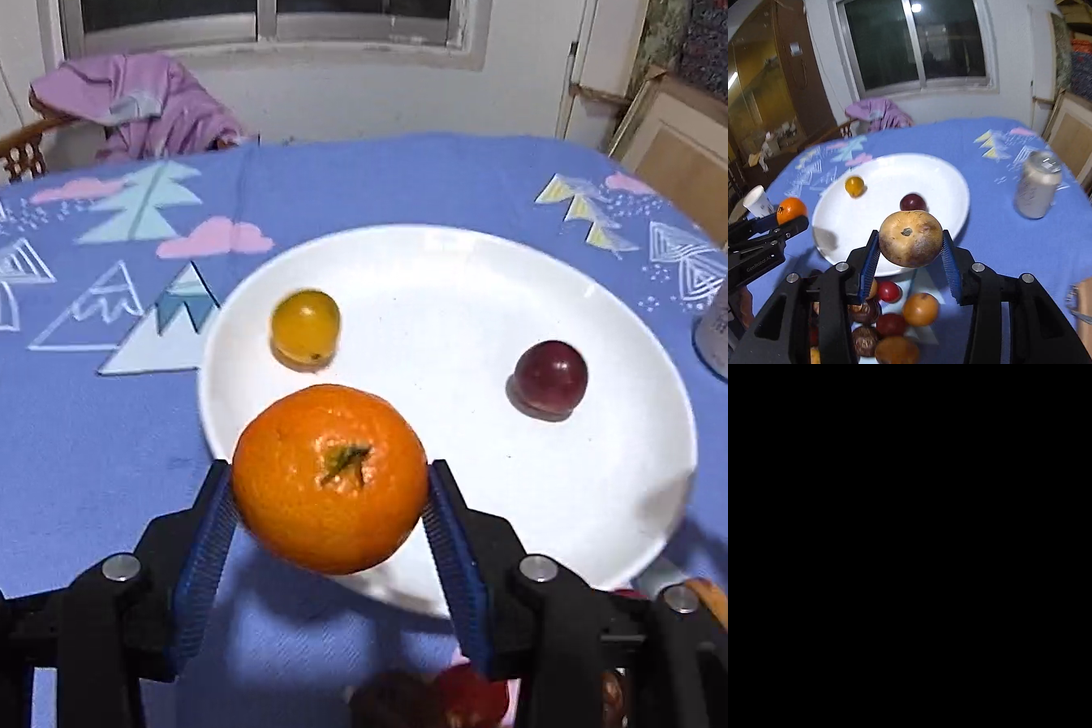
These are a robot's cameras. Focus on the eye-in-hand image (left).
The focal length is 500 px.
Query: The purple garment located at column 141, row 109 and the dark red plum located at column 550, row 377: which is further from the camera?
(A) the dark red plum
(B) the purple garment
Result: (B) the purple garment
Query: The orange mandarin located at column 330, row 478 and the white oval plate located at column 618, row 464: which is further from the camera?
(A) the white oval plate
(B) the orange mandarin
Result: (A) the white oval plate
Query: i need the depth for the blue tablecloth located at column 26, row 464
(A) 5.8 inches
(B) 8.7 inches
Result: (B) 8.7 inches
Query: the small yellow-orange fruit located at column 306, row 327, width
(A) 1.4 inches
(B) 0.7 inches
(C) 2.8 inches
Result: (A) 1.4 inches
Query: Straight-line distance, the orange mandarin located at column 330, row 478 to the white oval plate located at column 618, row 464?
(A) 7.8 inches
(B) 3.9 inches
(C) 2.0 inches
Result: (A) 7.8 inches
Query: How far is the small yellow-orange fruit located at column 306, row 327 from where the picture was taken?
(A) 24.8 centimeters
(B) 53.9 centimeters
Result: (A) 24.8 centimeters
